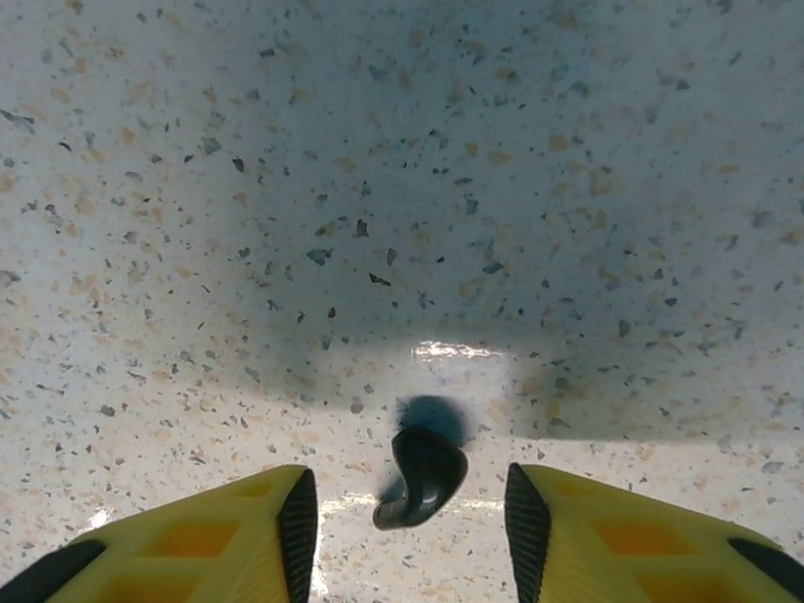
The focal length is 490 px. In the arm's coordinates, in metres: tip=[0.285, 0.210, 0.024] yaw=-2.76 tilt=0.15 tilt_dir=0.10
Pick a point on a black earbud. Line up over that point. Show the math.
Black earbud: pixel (434, 465)
Going straight down, the gripper lands at: (415, 464)
Gap right in the image: about 0.004 m
Gap up in the image: about 0.001 m
Image right, in the arm's axes = (cos(yaw), sin(yaw)) = (cos(-2.76), sin(-2.76)) = (-0.928, -0.372)
Image up, in the arm's axes = (-sin(yaw), cos(yaw)) = (0.372, -0.928)
Move = gap right * image right + gap up * image up = 0.004 * (-0.928, -0.372) + 0.001 * (0.372, -0.928) = (-0.003, -0.002) m
Goal = tip + move = (0.285, 0.210) + (-0.003, -0.002) = (0.282, 0.208) m
Distance to move = sqrt((-0.003)^2 + (-0.002)^2) = 0.004 m
Lined up before the move (within 0.02 m)? 0.004 < 0.02, so yes
